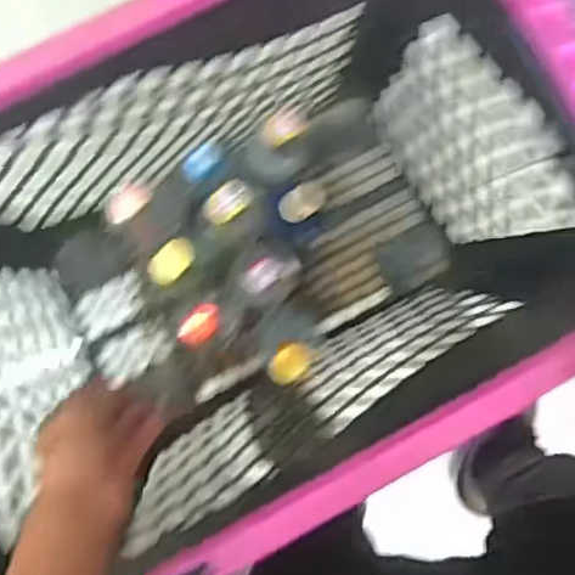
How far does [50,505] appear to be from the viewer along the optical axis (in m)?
0.475

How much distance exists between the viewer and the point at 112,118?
0.629 metres

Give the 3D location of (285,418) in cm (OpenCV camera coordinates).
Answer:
(-0.2, 11.9, 71.8)

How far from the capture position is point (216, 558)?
0.511 meters

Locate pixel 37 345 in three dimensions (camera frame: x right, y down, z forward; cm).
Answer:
(-26.0, 5.6, 79.2)

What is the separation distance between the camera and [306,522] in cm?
51.6

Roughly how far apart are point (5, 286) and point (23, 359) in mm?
82

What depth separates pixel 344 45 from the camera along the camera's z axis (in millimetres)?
754

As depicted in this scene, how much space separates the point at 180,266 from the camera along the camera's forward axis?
67.4 cm

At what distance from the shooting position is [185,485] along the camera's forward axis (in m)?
0.682

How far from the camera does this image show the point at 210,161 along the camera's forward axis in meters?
0.797

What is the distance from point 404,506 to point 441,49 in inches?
30.40

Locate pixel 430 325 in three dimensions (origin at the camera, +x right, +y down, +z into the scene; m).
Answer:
(0.147, 0.035, 0.766)

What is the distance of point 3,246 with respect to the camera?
0.754m

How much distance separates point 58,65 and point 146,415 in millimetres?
284
